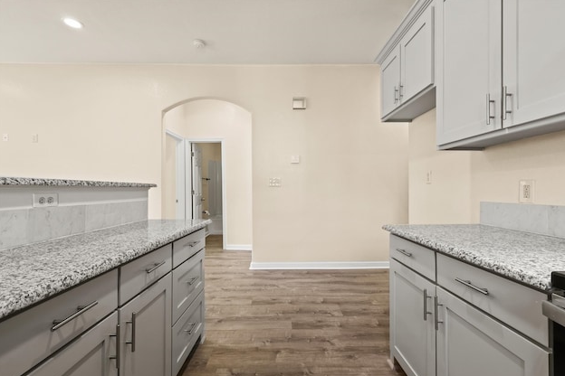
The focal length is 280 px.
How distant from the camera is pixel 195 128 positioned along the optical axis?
5005mm

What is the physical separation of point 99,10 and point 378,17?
2728 millimetres

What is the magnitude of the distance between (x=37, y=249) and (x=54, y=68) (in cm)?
389

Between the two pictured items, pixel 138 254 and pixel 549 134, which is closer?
pixel 138 254

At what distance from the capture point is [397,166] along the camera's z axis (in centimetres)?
375

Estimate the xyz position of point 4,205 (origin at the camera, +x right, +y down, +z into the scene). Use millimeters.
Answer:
(-1057, 68, 1056)

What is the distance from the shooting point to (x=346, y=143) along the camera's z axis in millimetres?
3736

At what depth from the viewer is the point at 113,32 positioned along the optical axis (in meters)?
3.04

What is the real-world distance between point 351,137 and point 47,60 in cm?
414

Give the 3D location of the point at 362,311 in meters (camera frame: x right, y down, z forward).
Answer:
(0.71, 1.10, 2.44)

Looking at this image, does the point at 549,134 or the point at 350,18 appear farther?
the point at 350,18

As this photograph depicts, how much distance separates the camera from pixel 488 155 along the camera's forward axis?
1.76 metres

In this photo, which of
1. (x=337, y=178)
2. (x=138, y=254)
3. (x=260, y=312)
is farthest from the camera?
(x=337, y=178)

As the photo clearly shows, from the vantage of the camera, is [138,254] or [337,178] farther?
[337,178]

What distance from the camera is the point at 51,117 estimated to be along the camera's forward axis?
12.3 ft

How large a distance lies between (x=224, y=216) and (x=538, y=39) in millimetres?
4426

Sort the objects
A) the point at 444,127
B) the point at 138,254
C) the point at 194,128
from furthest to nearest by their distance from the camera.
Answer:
the point at 194,128 → the point at 444,127 → the point at 138,254

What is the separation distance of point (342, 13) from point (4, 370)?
320 centimetres

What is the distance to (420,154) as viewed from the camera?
98.4 inches

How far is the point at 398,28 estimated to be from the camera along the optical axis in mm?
2007

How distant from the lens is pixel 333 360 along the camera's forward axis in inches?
70.3

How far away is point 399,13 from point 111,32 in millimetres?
3025

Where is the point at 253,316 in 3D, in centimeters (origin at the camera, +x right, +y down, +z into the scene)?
(-26, 112, 238)
